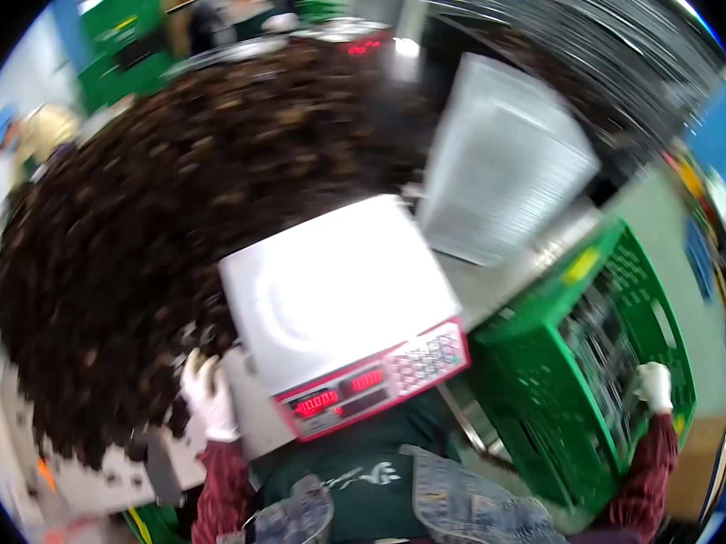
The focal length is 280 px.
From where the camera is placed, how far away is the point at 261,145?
426 millimetres

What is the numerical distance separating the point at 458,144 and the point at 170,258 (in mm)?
552

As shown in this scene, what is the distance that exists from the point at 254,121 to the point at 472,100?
35.9cm

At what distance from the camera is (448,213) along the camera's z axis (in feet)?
1.606

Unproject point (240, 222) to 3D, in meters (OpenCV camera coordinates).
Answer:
(-0.229, -0.095, 0.483)

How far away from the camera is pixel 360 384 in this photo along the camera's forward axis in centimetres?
38.2

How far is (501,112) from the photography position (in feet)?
0.914

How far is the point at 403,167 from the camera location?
1.923 ft

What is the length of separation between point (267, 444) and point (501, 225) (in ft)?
1.827

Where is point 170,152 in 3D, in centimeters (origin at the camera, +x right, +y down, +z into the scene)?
(-34.8, -22.1, 38.0)

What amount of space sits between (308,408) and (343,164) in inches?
17.03

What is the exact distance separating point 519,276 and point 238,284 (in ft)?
1.887

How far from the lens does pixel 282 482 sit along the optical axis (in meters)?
0.378

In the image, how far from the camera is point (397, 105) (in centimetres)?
56.7

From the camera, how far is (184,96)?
374 millimetres

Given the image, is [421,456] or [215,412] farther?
[215,412]

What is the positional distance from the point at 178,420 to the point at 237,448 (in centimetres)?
13.3

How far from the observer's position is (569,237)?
0.593 meters

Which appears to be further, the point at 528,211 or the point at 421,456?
the point at 528,211

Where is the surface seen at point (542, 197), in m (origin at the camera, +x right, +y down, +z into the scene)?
(0.261, -0.112, 0.337)
